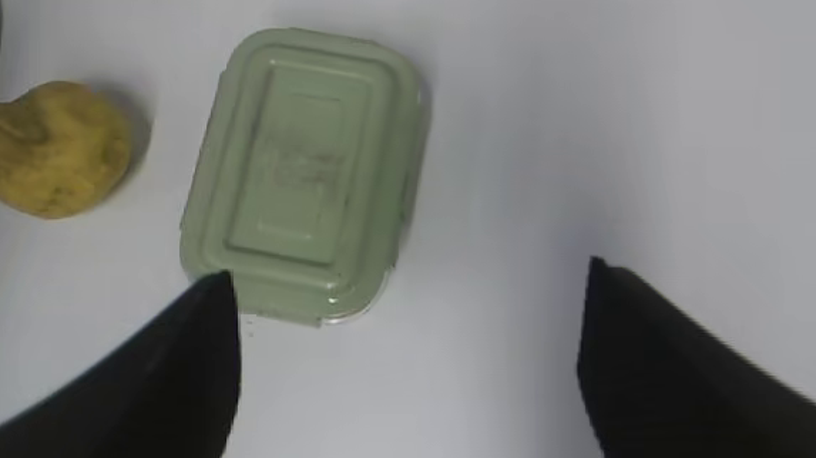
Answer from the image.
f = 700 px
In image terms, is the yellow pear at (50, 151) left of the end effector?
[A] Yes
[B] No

A

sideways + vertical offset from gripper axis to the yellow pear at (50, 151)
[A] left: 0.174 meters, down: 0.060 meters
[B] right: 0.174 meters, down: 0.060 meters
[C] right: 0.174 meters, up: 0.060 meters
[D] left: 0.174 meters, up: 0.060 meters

A

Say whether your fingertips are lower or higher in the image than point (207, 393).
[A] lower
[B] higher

B

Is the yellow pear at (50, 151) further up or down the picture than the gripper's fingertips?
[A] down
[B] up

B

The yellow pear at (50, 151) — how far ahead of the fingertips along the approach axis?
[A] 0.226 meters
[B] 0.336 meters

A

